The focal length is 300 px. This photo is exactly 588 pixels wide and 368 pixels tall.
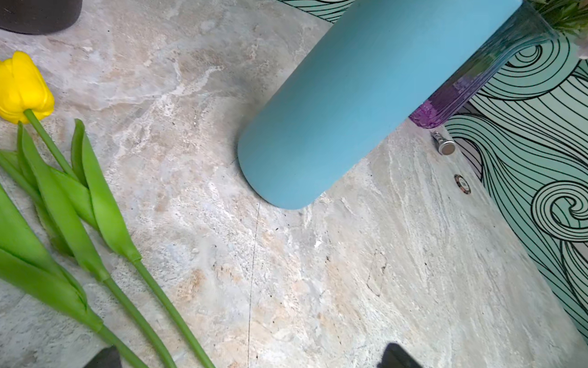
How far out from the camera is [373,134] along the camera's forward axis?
0.245 metres

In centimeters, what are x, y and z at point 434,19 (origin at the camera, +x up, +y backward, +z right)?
(8.9, -18.9, 7.9)

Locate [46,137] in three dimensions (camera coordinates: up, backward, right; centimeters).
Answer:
(3.0, -18.8, -17.1)

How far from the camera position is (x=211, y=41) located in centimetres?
38.0

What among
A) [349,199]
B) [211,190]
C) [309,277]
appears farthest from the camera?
[349,199]

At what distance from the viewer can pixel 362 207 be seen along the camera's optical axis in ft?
1.328

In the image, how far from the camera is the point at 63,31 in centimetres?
25.2

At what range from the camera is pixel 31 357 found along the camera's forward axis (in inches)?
5.79

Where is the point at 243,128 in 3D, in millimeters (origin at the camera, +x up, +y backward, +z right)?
(58, -340, -59)

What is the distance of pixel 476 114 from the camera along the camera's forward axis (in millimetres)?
776

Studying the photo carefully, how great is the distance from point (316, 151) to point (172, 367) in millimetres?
177

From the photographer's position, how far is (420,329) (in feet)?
1.180

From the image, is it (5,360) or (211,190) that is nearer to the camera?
(5,360)

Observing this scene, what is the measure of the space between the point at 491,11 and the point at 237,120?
23.2 cm

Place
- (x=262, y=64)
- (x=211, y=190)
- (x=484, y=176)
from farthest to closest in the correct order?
(x=484, y=176)
(x=262, y=64)
(x=211, y=190)

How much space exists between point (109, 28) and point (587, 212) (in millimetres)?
850

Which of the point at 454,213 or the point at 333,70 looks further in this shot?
the point at 454,213

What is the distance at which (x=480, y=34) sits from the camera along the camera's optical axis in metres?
0.197

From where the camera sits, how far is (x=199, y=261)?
0.234 metres

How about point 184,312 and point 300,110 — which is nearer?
point 184,312

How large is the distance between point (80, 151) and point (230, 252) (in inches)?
5.45

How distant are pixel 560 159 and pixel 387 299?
1.840 ft

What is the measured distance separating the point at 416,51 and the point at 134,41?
269mm
